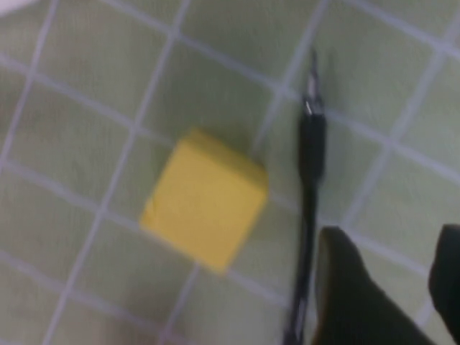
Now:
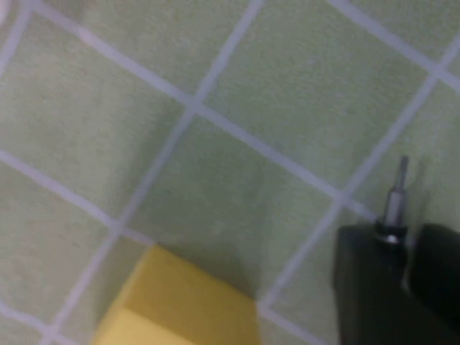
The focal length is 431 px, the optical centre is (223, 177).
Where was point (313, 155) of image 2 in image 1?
[252, 73]
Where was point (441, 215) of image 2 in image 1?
[345, 106]
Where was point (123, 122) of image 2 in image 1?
[126, 66]
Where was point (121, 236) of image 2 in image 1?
[133, 144]
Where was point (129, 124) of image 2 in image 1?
[130, 67]
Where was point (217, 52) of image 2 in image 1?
[180, 11]
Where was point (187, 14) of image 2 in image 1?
out of view
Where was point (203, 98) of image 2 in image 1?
[175, 44]
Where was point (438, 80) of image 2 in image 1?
[327, 12]
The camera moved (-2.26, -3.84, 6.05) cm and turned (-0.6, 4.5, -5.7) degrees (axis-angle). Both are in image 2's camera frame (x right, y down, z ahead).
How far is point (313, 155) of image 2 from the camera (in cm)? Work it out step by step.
In image 1: (252, 73)
Lens distortion: small
Corrected for the turn = (252, 73) rotated by (0.6, -4.5, 5.7) degrees = (229, 70)
Disparity in y = 70 - 155 = -85 px
Pixels from centre = 70 - 177 = -107 px
Depth = (focal length · move down - pixels from centre · move ahead) / disparity = (431 · (-3.84) - (-107) · 6.05) / (-85) = (-1655.04 - (-647.35)) / (-85) = -1007.69 / (-85) = 11.9 cm
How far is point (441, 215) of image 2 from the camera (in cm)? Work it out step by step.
In image 1: (345, 106)
Lens distortion: small
Corrected for the turn = (345, 106) rotated by (0.6, -4.5, 5.7) degrees = (316, 113)
Disparity in x = 316 - 441 = -125 px
Pixels from centre = 316 - 223 = 93 px
Depth = (focal length · move right - pixels from centre · move ahead) / disparity = (431 · (-2.26) - 93 · 6.05) / (-125) = (-974.06 - 562.65) / (-125) = -1536.71 / (-125) = 12.3 cm
